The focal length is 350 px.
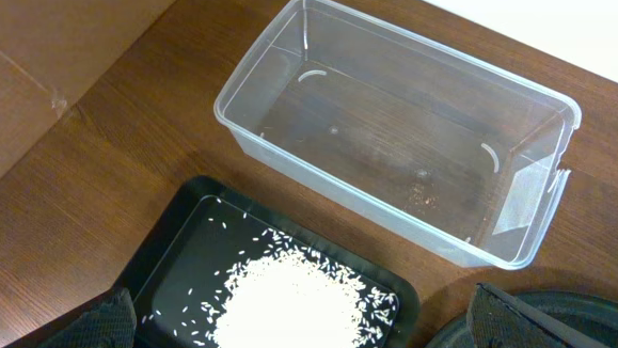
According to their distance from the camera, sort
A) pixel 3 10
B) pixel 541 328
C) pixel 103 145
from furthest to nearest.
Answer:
1. pixel 103 145
2. pixel 3 10
3. pixel 541 328

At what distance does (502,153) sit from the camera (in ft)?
1.382

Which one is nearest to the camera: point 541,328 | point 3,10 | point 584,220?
point 541,328

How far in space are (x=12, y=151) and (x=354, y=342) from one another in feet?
1.517

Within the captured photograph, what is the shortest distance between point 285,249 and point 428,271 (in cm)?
15.7

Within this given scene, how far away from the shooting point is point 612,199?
40.2 centimetres

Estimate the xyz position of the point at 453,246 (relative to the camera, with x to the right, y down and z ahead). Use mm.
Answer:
(127, 64, 305)

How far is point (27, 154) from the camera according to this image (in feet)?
1.420

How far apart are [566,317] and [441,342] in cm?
13.4

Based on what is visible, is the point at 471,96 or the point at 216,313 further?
the point at 471,96

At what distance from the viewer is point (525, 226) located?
12.11 inches

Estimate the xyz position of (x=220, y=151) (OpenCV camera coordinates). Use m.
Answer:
(-0.110, -0.028, 0.431)

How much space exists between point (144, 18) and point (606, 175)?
0.638m

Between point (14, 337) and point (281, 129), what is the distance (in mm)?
367

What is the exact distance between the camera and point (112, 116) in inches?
17.78

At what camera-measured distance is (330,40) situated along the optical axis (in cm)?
43.2

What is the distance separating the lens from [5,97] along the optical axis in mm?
385

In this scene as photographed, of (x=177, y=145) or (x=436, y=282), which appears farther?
(x=177, y=145)

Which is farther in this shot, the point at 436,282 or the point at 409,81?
the point at 409,81

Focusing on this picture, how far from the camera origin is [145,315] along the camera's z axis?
1.171 feet

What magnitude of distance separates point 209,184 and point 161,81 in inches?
7.29

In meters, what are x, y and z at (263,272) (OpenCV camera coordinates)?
(-0.050, 0.107, 0.372)

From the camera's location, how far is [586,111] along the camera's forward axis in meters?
0.446
